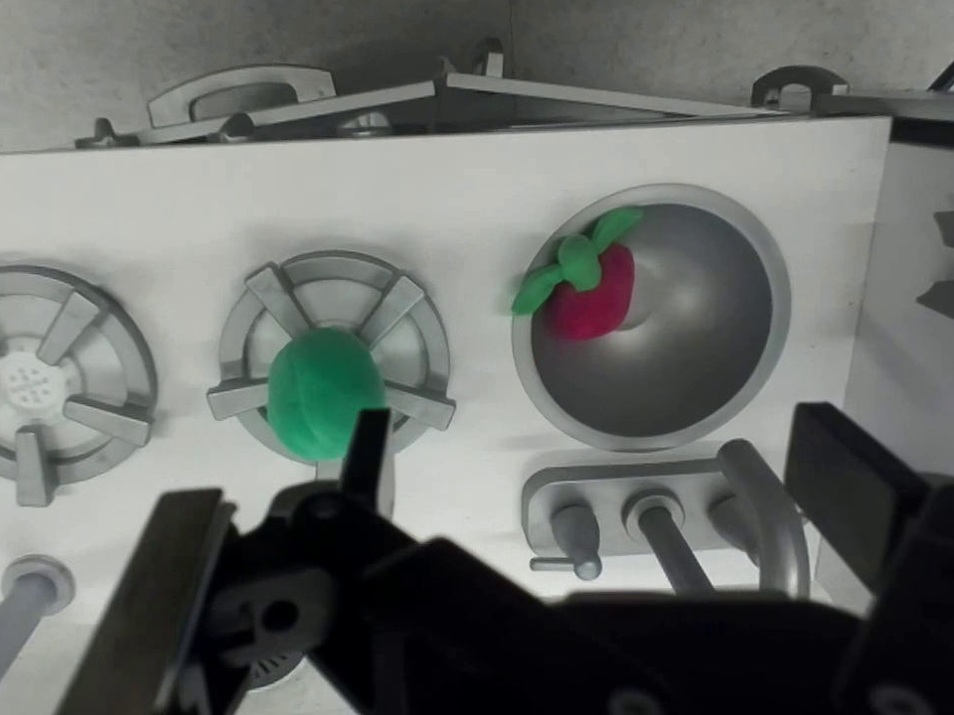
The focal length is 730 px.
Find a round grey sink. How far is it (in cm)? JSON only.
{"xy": [693, 388], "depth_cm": 43.6}
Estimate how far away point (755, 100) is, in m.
0.596
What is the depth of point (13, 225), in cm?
38.3
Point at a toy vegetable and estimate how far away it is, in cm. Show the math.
Pixel: (598, 298)
Edges: (556, 336), (619, 209)
Size in the image = √((619 − 556)² + (336 − 209)²) = 142 px
Real size ≈ 7.9 cm
Distance = focal length × real size / size in the image = 730 × 7.9 / 142 = 40.6 cm
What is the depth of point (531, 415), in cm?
43.9
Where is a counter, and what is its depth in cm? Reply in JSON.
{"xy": [423, 200], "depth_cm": 39.1}
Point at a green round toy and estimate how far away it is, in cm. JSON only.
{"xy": [325, 392], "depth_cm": 34.4}
